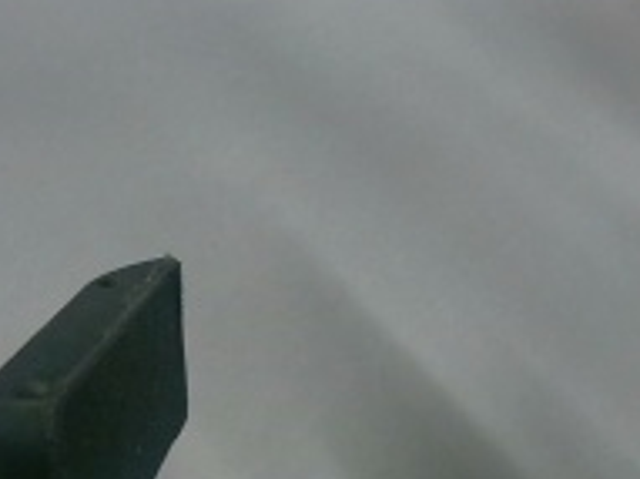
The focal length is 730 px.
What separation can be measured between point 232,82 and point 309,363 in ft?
0.242

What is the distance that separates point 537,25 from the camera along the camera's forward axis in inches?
6.54

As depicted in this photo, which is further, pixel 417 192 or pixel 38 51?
pixel 38 51

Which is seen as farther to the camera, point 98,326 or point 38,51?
point 38,51

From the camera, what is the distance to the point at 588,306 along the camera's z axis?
13.8cm

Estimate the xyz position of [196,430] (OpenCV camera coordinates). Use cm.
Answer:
(-2.4, 3.8, 14.6)

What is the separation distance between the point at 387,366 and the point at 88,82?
0.108 metres

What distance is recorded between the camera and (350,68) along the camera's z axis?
173 millimetres

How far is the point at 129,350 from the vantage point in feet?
0.265

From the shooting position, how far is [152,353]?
88 millimetres

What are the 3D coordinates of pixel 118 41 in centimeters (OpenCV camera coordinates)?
(-5.1, -5.1, 19.3)

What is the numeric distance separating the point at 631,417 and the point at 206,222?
0.318 ft

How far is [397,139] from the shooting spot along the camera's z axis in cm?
16.2

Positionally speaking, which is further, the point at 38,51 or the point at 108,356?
the point at 38,51

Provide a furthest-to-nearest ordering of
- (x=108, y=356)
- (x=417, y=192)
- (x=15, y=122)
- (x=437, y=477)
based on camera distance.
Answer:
(x=15, y=122) → (x=417, y=192) → (x=437, y=477) → (x=108, y=356)

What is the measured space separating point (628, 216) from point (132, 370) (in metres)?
0.105

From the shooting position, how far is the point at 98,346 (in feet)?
0.244

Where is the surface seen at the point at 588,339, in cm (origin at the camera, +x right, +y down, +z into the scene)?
(5.1, 1.9, 13.5)

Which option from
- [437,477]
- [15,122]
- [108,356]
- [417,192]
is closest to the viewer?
[108,356]

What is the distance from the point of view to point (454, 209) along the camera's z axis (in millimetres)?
153

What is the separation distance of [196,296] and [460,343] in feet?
0.188

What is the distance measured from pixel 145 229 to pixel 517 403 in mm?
90

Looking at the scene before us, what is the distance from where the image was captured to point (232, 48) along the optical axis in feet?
0.602
